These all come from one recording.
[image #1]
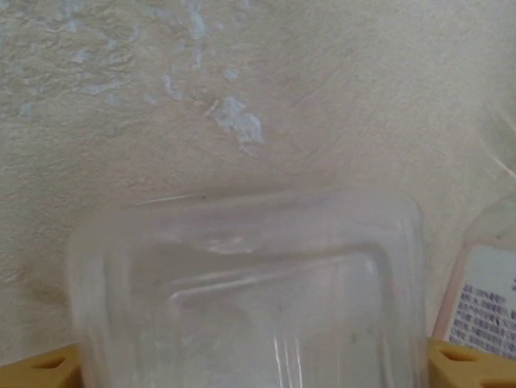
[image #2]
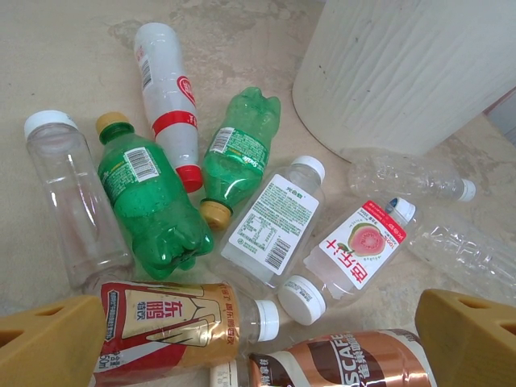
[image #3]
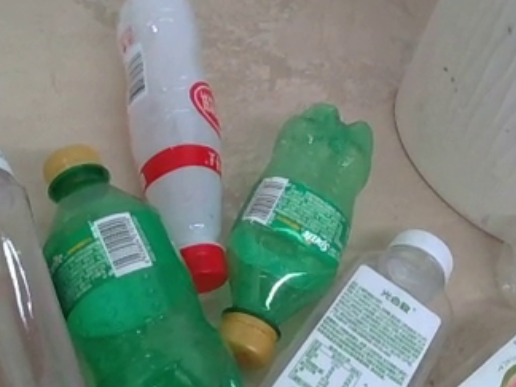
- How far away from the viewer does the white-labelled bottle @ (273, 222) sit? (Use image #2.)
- 28.4 cm
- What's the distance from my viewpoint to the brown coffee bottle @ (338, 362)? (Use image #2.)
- 22.1 cm
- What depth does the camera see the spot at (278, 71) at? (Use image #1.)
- 11.4 cm
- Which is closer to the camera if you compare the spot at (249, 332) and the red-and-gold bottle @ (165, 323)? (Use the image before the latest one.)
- The red-and-gold bottle @ (165, 323)
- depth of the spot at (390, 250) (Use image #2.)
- 30.0 cm
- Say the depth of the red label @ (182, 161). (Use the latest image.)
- 35.1 cm
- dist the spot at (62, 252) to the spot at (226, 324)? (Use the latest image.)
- 8.5 cm
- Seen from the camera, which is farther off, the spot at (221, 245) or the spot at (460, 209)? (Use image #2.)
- The spot at (460, 209)
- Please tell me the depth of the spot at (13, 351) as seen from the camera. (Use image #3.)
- 24.2 cm
